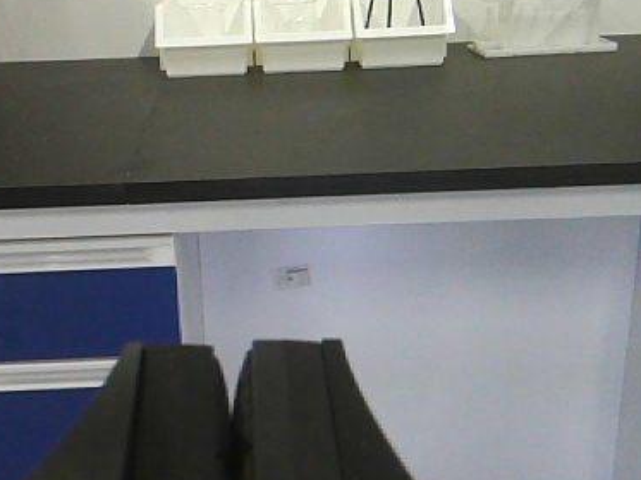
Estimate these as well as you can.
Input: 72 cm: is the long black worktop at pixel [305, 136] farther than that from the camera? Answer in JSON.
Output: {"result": true}
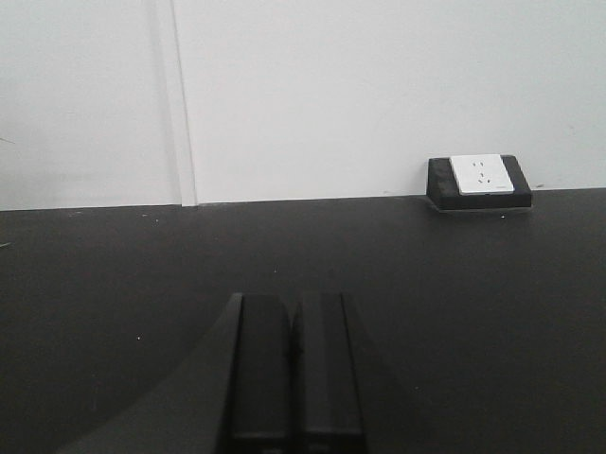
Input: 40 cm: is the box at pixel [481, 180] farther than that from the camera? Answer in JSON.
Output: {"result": true}
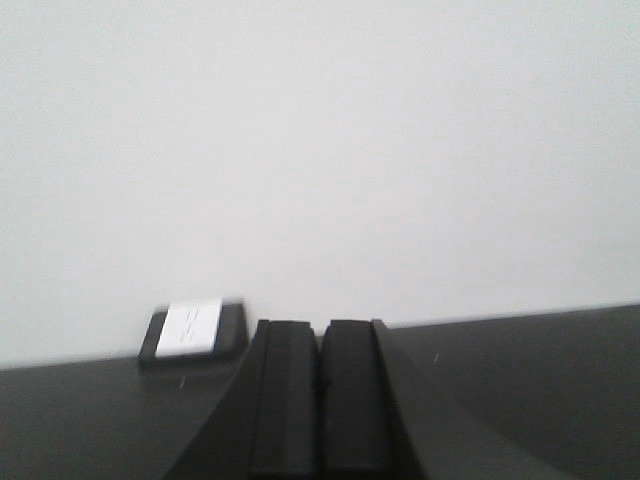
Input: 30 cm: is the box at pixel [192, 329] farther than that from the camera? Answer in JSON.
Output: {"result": true}
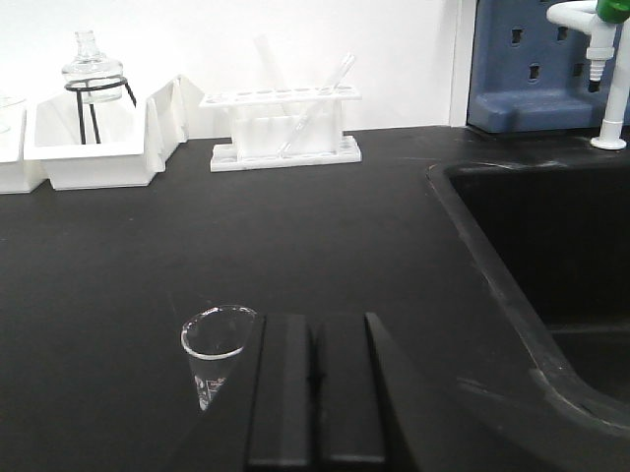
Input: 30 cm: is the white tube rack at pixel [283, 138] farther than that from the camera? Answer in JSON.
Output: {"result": true}
